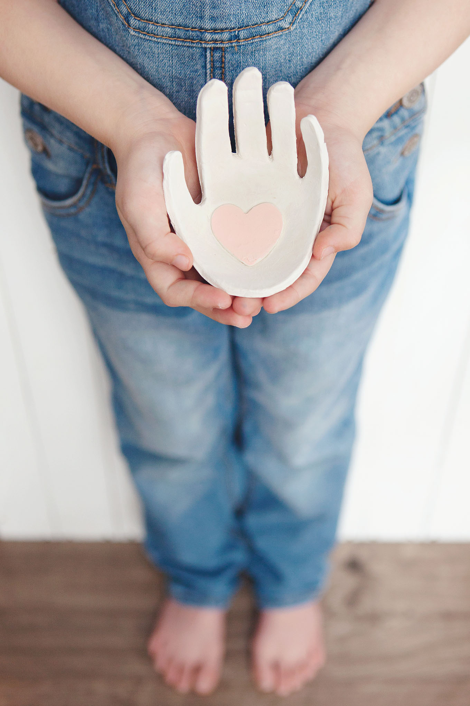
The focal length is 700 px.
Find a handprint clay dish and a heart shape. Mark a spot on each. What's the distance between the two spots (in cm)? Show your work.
Handprint clay dish: pixel (250, 190), depth ~ 40.1 cm
Heart shape: pixel (247, 230), depth ~ 39.7 cm
Difference across the image ~ 2.4 cm
Depth difference = 40.1 - 39.7 = 0.4 cm
Distance = sqrt(difference across the image**2 + depth difference**2) = sqrt(2.4**2 + 0.4**2) = 2.4 cm
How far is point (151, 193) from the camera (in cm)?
35.7
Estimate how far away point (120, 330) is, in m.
0.451
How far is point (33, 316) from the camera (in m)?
0.585
